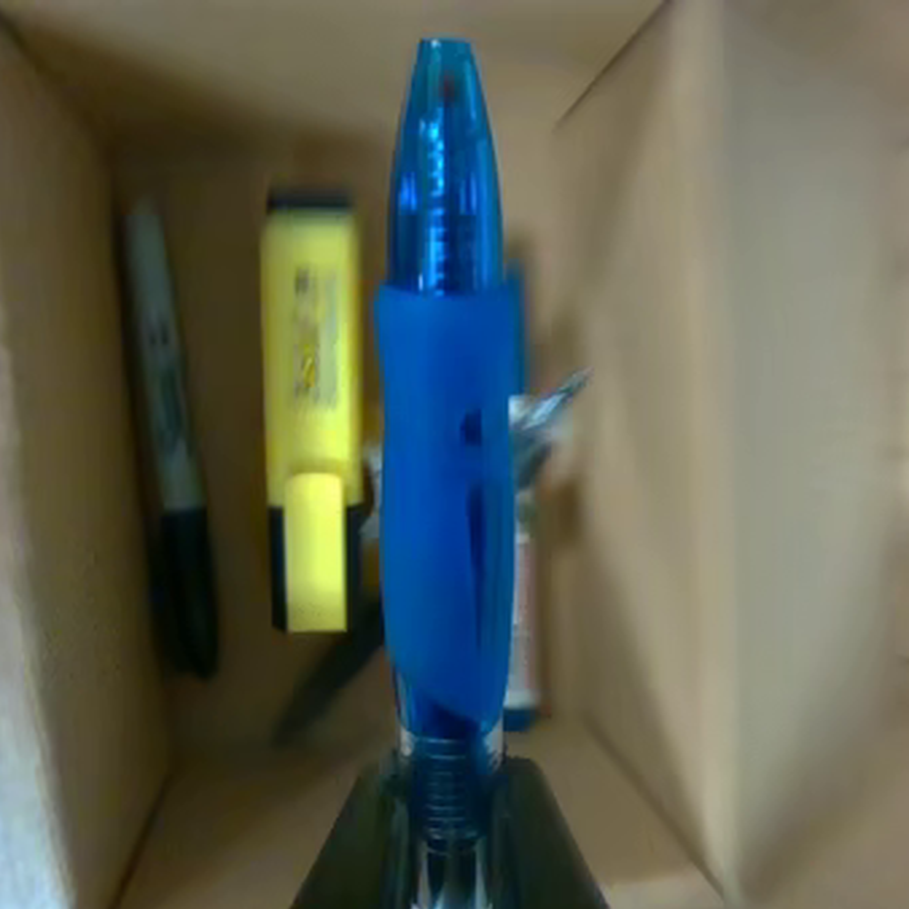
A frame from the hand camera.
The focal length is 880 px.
Is the yellow highlighter at [313, 326]'s width bigger than 5 cm?

No

How far does the yellow highlighter at [313, 326] extend at its longest? Answer in cm. Number only.

11.8

Camera-to-yellow highlighter at [313, 326] range? Answer in cm. Number only.

23.1

